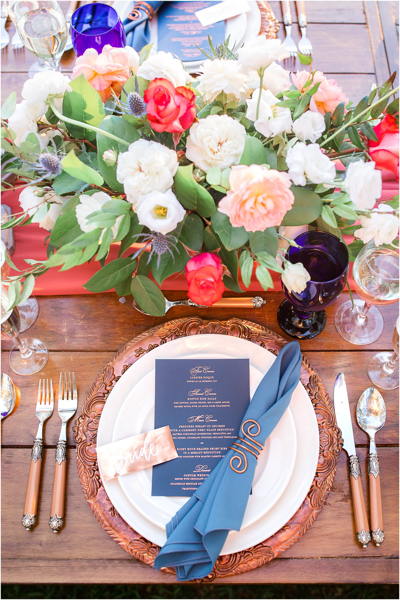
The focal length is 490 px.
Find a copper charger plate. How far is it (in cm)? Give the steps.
Position in the image: (116, 372)
Edges: (82, 412), (333, 477)
Apparent size = sqrt((333 - 82)^2 + (477 - 412)^2) = 259 px
Real size ≈ 32.5 cm
Depth = focal length * real size / apparent size = 490 * 32.5 / 259 = 61.5 cm
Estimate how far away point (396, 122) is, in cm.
52.3
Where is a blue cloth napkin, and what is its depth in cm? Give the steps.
Position in the image: (227, 483)
Edges: (177, 577), (299, 347)
Apparent size = sqrt((299 - 177)^2 + (577 - 347)^2) = 260 px
Real size ≈ 29.8 cm
Depth = focal length * real size / apparent size = 490 * 29.8 / 260 = 56.2 cm
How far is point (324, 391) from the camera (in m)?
0.64
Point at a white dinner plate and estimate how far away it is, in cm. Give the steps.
Position in the image: (301, 443)
Edges: (106, 405), (314, 473)
Apparent size = sqrt((314 - 106)^2 + (473 - 405)^2) = 219 px
Real size ≈ 26.8 cm
Depth = focal length * real size / apparent size = 490 * 26.8 / 219 = 60.0 cm
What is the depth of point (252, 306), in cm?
70.3
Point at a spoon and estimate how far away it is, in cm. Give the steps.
Position in the image: (371, 426)
Edges: (370, 388), (377, 545)
Apparent size = sqrt((377 - 370)^2 + (545 - 388)^2) = 157 px
Real size ≈ 20.4 cm
Depth = focal length * real size / apparent size = 490 * 20.4 / 157 = 63.7 cm
